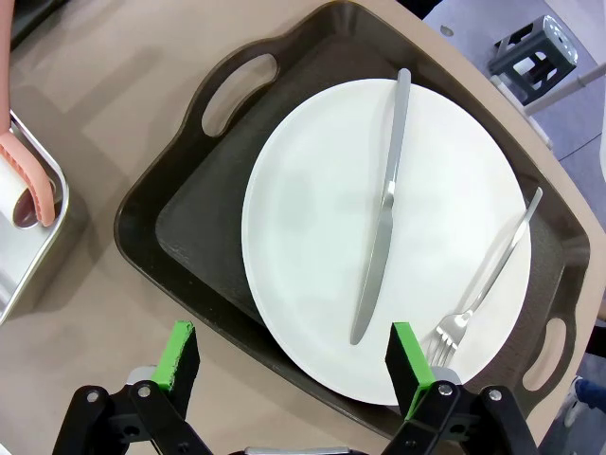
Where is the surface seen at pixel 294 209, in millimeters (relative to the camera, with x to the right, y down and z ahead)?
(-6, -16, 233)

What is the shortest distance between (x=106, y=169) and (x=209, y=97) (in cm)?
9.5

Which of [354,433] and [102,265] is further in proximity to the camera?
[354,433]

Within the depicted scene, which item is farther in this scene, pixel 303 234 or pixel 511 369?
pixel 511 369

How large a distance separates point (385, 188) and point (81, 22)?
31.9 cm

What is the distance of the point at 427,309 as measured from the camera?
25.0 cm

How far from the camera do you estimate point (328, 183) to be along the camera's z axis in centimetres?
24.1

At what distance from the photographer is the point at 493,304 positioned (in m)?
0.26

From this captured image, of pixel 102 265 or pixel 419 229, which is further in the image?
pixel 419 229

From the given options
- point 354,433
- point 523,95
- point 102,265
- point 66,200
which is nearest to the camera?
point 66,200

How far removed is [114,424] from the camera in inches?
3.14

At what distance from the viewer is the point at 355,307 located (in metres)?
0.24

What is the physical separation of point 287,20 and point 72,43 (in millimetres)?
203

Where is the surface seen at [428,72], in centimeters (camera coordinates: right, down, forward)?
(11.3, -14.6, 27.6)

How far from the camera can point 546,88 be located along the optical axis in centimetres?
132.9

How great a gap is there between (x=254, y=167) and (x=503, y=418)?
19.9cm

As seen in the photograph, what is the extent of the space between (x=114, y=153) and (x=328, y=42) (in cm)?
20.6

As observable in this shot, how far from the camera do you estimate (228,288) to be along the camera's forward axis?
0.768ft

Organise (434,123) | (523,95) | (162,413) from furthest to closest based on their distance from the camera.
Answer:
(523,95)
(434,123)
(162,413)

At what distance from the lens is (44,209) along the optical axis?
0.583ft

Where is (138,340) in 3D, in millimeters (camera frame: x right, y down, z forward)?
(-118, 76, 217)

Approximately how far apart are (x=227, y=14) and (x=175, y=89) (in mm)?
91

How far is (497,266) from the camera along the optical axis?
26.2cm
